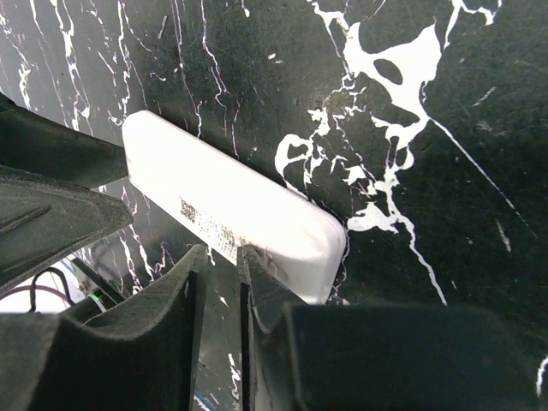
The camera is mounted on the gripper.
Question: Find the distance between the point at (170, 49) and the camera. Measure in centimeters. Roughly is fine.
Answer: 17cm from the camera.

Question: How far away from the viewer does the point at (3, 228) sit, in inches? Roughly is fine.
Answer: Close to 6in.

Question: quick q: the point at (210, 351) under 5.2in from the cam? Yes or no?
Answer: No.

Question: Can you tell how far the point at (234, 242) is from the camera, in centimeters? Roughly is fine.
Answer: I'd estimate 16cm.

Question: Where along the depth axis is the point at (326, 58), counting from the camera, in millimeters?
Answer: Around 119mm.

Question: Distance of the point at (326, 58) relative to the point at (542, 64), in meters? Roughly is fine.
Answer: About 0.06m, straight-line.

